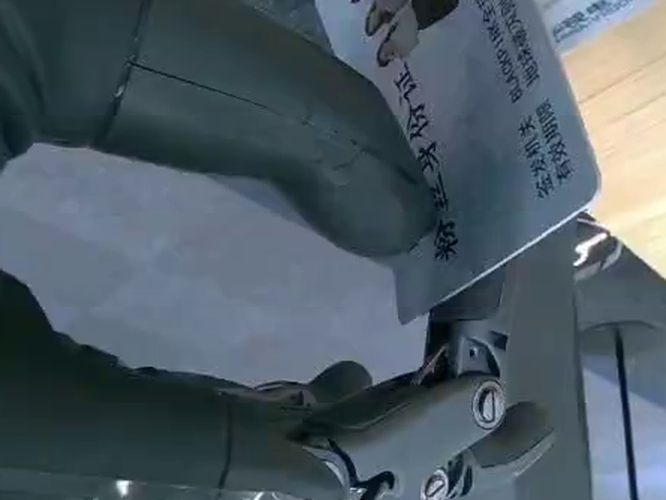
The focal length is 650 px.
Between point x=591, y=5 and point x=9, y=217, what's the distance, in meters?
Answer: Approximately 1.94 m
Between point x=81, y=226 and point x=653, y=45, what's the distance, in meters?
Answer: Approximately 1.85 m
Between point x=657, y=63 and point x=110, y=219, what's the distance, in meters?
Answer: Approximately 1.76 m
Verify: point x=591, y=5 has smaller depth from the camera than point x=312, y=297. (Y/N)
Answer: Y
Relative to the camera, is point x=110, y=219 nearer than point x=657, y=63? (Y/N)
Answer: N
